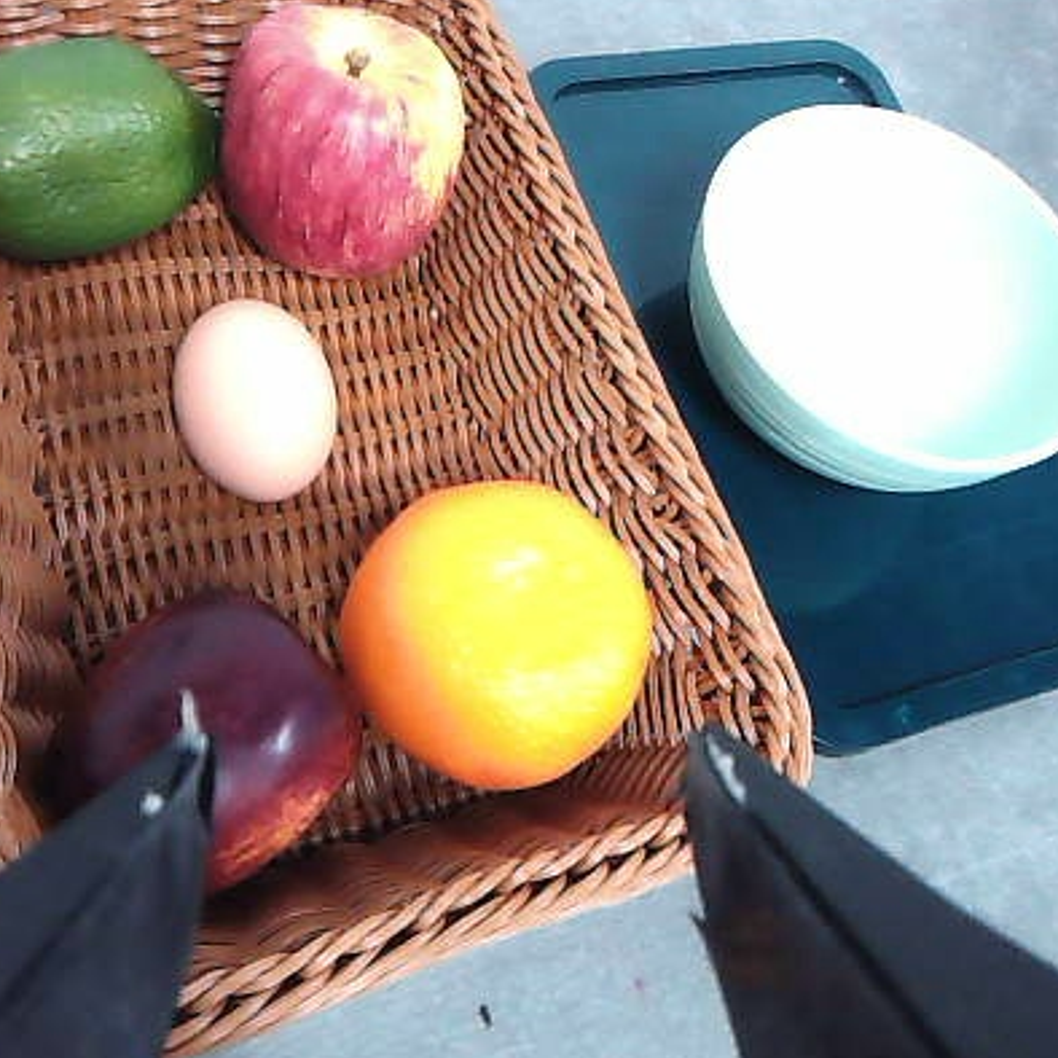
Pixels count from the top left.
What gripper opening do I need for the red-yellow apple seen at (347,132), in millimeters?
Close to 69 mm.
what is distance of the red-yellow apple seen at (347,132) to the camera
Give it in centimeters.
Its depth is about 33.1 cm.
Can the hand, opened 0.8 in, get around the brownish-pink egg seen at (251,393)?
No
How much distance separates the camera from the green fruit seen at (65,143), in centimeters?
Somewhere near 32.7 cm.
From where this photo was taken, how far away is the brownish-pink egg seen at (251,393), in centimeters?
It's about 32.0 cm away.
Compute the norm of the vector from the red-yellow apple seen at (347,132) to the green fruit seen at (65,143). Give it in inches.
Straight line: 3.0 in.
